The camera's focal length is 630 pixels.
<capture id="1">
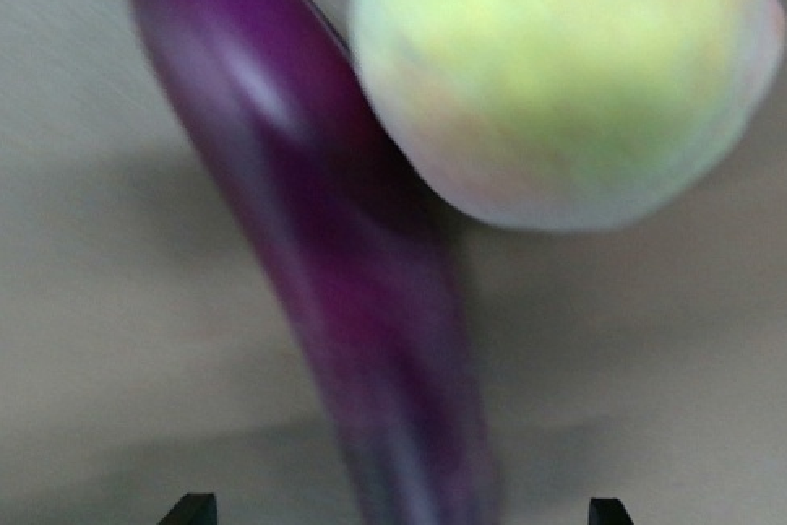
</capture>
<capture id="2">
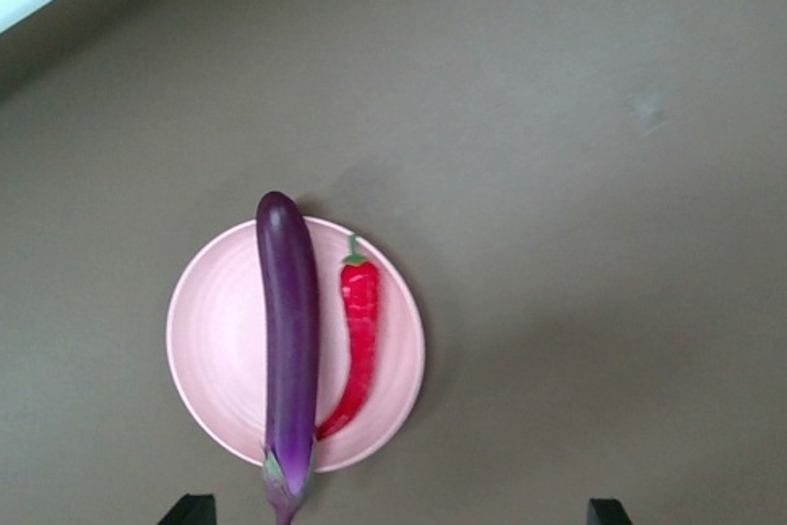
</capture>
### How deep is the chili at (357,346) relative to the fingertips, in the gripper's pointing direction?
11.9 in from the fingertips.

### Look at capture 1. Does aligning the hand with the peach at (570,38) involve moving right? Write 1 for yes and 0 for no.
1

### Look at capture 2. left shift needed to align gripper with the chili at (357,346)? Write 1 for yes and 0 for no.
1

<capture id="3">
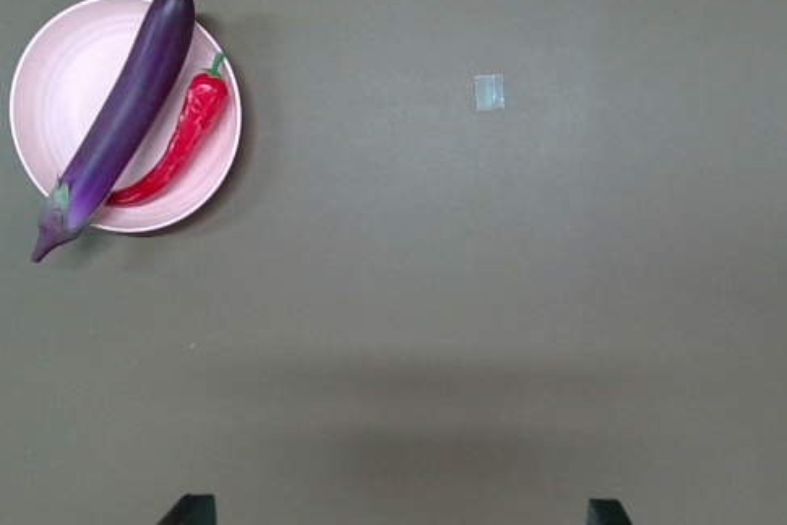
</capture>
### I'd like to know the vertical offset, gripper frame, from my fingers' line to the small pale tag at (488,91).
Just 7.3 in up.

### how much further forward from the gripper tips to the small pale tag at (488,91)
Roughly 15.8 in ahead of the tips.

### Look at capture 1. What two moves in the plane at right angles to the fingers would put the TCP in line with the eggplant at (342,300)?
It needs 0.4 in to the left and 2.3 in up.

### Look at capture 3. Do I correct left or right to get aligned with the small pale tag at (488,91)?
Going by the photo, right.

